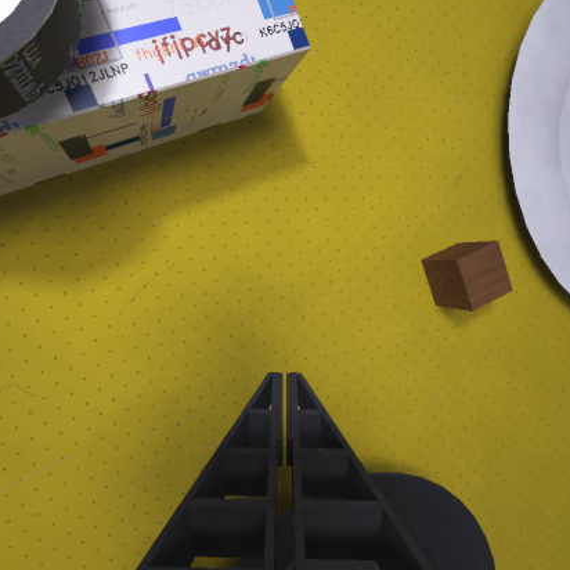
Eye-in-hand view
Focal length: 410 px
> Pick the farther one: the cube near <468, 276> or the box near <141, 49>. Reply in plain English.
The cube.
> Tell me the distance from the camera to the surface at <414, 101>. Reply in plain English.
I'd estimate 24.3 centimeters.
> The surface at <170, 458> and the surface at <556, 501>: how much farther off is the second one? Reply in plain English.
9.1 centimeters farther.
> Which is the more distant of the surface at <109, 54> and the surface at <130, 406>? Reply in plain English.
It's the surface at <130, 406>.
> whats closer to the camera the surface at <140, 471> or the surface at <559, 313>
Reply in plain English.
The surface at <140, 471> is in front.
